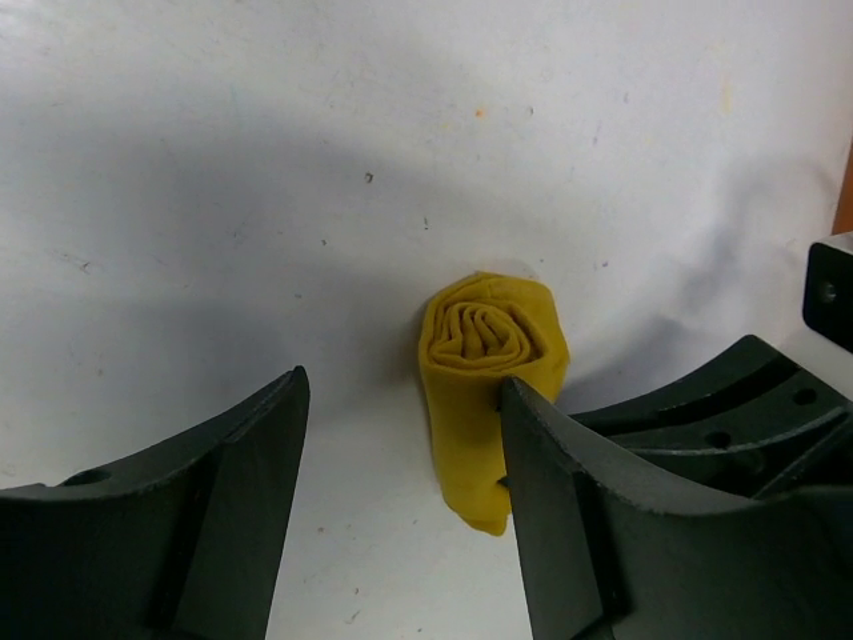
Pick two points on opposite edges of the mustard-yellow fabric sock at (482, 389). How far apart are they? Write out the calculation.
Real size ≈ 8.6 cm
Opposite edges: (449, 505), (514, 278)
Size in the image = √((514 − 449)² + (505 − 278)²) = 236 px
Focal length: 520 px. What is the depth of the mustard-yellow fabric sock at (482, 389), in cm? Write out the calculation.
Depth = focal length × real size / size in the image = 520 × 8.6 / 236 = 18.9 cm
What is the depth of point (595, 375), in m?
0.25
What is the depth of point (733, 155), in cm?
25.3
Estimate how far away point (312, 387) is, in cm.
16.7
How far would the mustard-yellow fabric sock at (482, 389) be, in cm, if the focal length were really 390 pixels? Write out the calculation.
Depth = focal length × real size / size in the image = 390 × 8.6 / 236 = 14.2 cm
